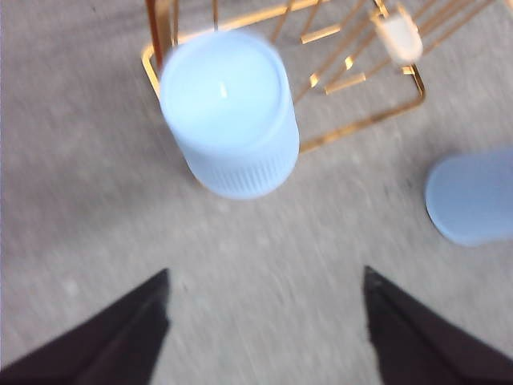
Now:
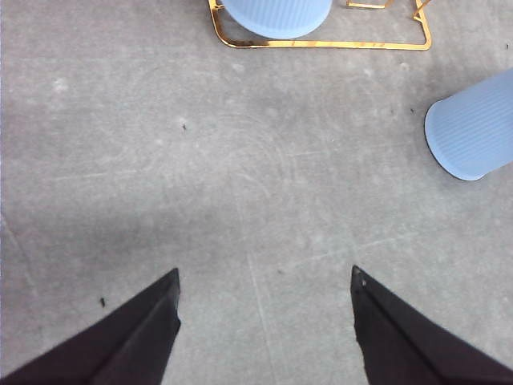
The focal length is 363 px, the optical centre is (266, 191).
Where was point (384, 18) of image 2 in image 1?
[368, 85]
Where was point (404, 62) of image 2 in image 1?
[396, 131]
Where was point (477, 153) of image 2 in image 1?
[479, 235]
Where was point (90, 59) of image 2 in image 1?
[93, 253]
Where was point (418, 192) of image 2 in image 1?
[424, 275]
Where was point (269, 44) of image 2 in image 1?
hidden
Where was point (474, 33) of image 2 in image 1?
[479, 56]
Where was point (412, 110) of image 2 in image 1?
[409, 184]
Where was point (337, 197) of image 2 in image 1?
[339, 308]
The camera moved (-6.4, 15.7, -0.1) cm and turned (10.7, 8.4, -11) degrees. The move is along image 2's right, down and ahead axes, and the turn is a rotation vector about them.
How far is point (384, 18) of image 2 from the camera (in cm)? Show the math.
Match in image 1: (368, 85)
Lens distortion: small
Corrected for the turn = (368, 85) rotated by (-10.7, -8.4, 11) degrees = (321, 172)
Parallax in y = 172 - 18 = 154 px
Pixels from centre = 172 - 191 = -19 px
Depth = (focal length * move down - pixels from centre * move ahead) / parallax = (363 * 15.7 - (-19) * (-0.1)) / 154 = (5699.1 - 1.9) / 154 = 5697.2 / 154 = 37.0 cm
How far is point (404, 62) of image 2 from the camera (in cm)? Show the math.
Match in image 1: (396, 131)
Lens distortion: small
Corrected for the turn = (396, 131) rotated by (-10.7, -8.4, 11) degrees = (340, 220)
Parallax in y = 220 - 62 = 158 px
Pixels from centre = 220 - 191 = 29 px
Depth = (focal length * move down - pixels from centre * move ahead) / parallax = (363 * 15.7 - 29 * (-0.1)) / 158 = (5699.1 - (-2.9)) / 158 = 5702 / 158 = 36.1 cm
